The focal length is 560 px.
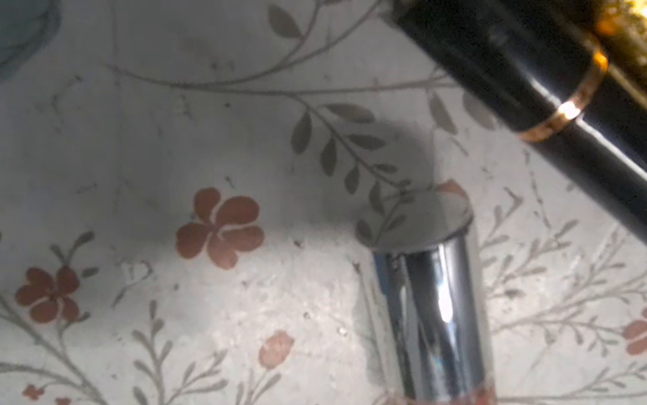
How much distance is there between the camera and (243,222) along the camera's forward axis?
0.113 metres

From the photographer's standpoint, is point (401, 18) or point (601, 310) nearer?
point (401, 18)

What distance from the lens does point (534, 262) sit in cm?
12.3

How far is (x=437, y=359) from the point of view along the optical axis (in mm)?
103

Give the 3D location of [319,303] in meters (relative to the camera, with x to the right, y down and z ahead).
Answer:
(0.000, 0.021, 0.121)

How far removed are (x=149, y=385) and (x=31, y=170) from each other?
0.160 ft

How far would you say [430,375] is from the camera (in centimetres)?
10.5

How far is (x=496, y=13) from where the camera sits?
0.085 metres

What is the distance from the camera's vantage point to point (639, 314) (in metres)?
0.130

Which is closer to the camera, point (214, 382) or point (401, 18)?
point (401, 18)

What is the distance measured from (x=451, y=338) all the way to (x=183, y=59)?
6.7cm

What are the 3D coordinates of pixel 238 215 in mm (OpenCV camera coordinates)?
(-16, 3, 113)

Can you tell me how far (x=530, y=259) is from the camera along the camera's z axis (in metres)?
0.122

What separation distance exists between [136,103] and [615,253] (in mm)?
105

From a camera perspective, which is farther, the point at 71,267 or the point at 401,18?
the point at 71,267

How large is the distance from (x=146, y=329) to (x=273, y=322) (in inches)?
1.04

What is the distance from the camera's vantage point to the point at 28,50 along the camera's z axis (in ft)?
0.325

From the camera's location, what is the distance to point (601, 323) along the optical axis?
13.0 centimetres

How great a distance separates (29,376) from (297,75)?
0.081m

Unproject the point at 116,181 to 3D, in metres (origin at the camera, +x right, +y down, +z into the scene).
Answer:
(-0.039, -0.004, 0.108)

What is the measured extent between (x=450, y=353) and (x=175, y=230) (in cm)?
5.7
